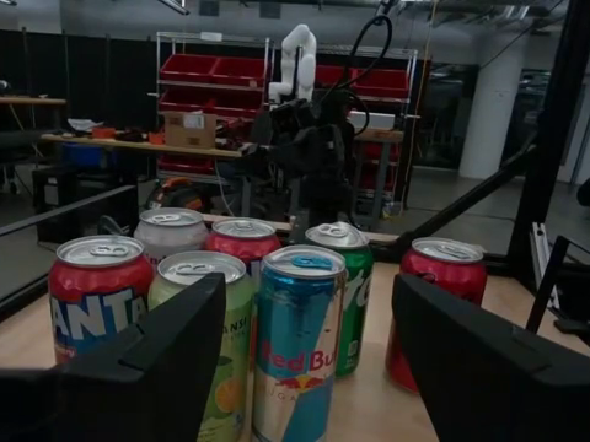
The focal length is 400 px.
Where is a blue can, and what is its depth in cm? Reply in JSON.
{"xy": [302, 274], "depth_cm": 22.6}
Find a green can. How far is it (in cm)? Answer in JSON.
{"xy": [338, 237], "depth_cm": 32.1}
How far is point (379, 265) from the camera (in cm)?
73.5
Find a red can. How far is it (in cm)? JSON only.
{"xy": [100, 276], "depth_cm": 24.4}
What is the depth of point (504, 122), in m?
4.877
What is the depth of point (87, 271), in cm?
24.4
